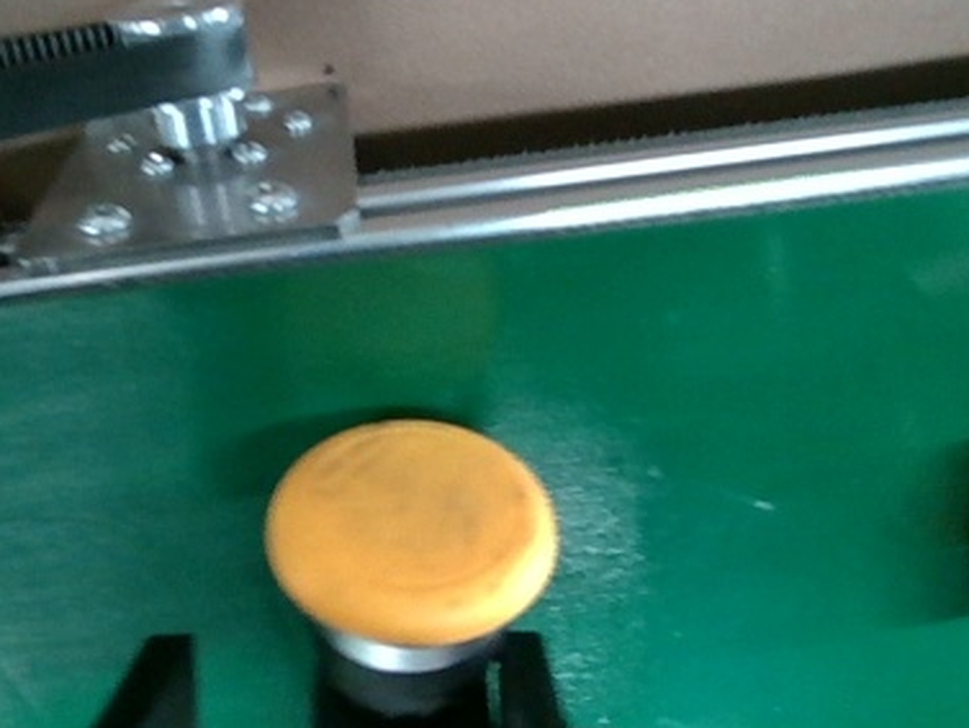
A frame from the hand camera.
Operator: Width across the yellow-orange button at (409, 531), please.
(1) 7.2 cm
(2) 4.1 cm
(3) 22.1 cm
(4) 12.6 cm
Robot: 2
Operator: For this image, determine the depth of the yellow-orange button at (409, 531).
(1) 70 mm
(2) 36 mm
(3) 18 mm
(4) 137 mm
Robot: 4
